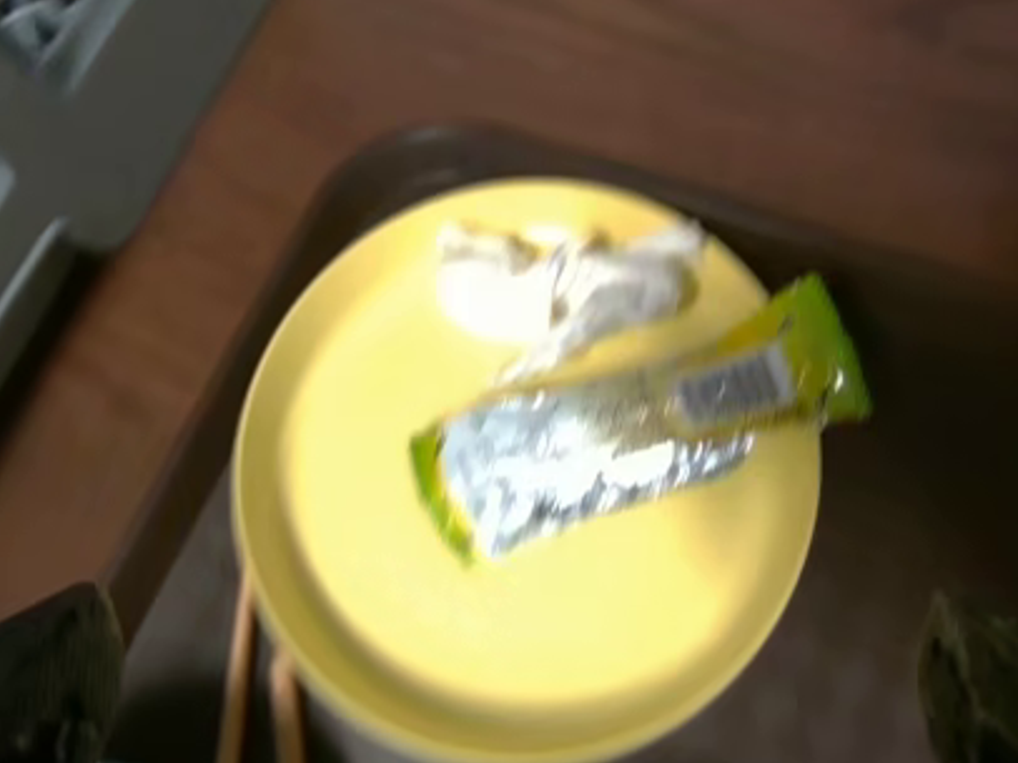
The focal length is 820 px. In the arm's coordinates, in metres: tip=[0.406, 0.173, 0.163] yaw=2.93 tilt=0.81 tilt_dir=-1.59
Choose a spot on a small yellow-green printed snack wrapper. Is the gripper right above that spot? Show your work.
Small yellow-green printed snack wrapper: pixel (557, 453)
Where the gripper would land: (617, 671)
Gap right in the image ~ -0.013 m
Gap up in the image ~ 0.062 m
Image right, in the arm's axes = (cos(yaw), sin(yaw)) = (cos(2.93), sin(2.93)) = (-0.978, 0.210)
Image up, in the arm's axes = (-sin(yaw), cos(yaw)) = (-0.210, -0.978)
Move = gap right * image right + gap up * image up = -0.013 * (-0.978, 0.210) + 0.062 * (-0.210, -0.978) = (0.000, -0.063) m
Target = tip + move = (0.406, 0.173) + (0.000, -0.063) = (0.406, 0.110) m
Distance to move = sqrt(0.000**2 + (-0.063)**2) = 0.063 m
Lined up (within 0.02 m)? 0.063 >= 0.02, so no
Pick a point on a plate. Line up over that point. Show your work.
Plate: pixel (520, 666)
Where the gripper would land: (617, 671)
Gap right in the image ~ -0.030 m
Gap up in the image ~ 0.002 m
Image right, in the arm's axes = (cos(yaw), sin(yaw)) = (cos(2.93), sin(2.93)) = (-0.978, 0.210)
Image up, in the arm's axes = (-sin(yaw), cos(yaw)) = (-0.210, -0.978)
Move = gap right * image right + gap up * image up = -0.030 * (-0.978, 0.210) + 0.002 * (-0.210, -0.978) = (0.029, -0.008) m
Target = tip + move = (0.406, 0.173) + (0.029, -0.008) = (0.435, 0.165) m
Distance to move = sqrt(0.029**2 + (-0.008)**2) = 0.030 m
Lined up before moving (within 0.02 m)? 0.030 >= 0.02, so no
